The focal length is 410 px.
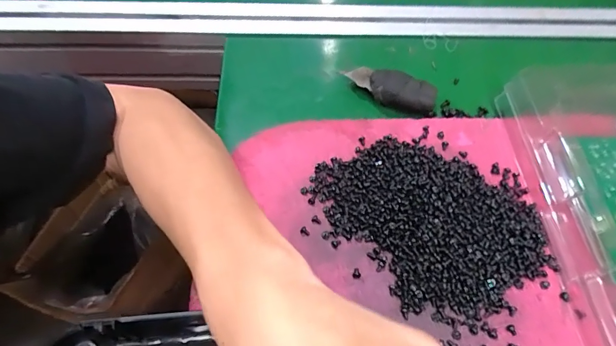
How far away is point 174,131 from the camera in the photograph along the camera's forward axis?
0.901ft

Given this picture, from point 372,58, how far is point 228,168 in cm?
18.3

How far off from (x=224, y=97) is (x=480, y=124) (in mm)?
209

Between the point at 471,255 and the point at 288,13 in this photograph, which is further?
the point at 288,13

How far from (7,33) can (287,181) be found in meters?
0.308

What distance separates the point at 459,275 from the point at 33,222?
93.5 cm

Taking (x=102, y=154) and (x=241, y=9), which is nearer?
(x=102, y=154)

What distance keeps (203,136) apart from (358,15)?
0.698ft

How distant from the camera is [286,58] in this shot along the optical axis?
0.362 m

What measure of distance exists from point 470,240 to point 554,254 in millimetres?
63

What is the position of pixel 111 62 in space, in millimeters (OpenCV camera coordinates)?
(-198, -112, 413)

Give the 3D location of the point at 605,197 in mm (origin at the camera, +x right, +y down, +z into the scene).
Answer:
(205, 17, 281)

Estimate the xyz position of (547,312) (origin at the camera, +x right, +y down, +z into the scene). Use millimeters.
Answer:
(151, 88, 258)

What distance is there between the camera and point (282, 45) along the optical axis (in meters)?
0.370

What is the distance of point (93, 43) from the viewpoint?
390 millimetres

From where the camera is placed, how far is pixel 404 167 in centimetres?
29.3

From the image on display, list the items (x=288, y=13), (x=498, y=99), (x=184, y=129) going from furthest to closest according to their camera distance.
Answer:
(x=288, y=13)
(x=498, y=99)
(x=184, y=129)

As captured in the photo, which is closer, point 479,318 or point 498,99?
point 479,318

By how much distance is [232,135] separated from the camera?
1.063ft

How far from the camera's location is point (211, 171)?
0.241 meters

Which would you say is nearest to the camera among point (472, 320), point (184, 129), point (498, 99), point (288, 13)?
point (472, 320)

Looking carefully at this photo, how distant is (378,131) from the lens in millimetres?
318

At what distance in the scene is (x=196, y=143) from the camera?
26.1cm
